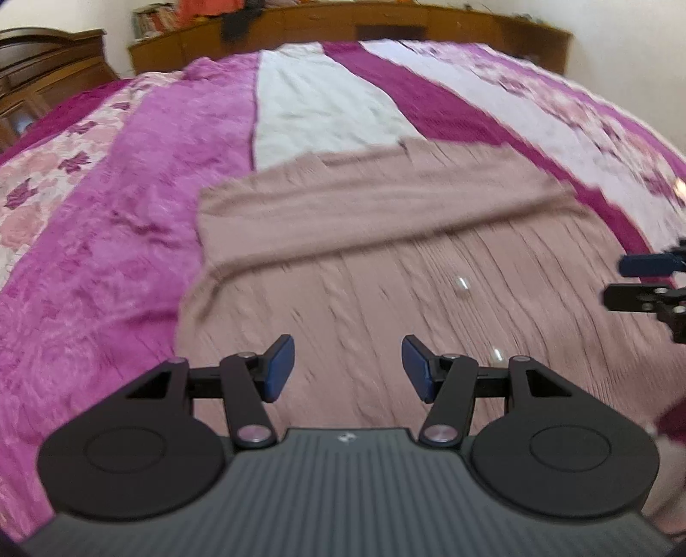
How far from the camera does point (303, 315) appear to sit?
22.9 centimetres

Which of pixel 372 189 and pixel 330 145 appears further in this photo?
pixel 330 145

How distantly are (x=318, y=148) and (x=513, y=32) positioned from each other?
2426 mm

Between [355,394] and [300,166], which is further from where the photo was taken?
[300,166]

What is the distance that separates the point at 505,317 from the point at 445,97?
580mm

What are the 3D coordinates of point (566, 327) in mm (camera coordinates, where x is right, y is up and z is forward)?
(188, -55, 224)

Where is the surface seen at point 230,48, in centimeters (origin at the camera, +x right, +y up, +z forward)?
(-83.2, 153.4, 177.3)

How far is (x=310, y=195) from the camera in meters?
0.351

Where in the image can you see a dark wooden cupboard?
(37, 76)

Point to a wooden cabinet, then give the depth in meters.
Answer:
[428,25], 1.957 meters

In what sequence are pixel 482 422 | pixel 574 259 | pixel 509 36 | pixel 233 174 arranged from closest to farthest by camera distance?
pixel 482 422 → pixel 574 259 → pixel 233 174 → pixel 509 36

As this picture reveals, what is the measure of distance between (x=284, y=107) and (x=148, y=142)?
0.287 metres

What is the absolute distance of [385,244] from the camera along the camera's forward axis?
281 millimetres

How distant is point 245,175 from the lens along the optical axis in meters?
0.430

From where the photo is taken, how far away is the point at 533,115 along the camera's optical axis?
56.6 centimetres

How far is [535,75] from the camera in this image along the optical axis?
88.8cm

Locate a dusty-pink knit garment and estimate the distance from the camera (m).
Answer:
(386, 265), 0.264 m

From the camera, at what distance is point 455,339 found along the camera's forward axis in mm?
217

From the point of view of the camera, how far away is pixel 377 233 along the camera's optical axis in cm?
28.3

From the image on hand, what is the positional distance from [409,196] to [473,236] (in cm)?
8.3
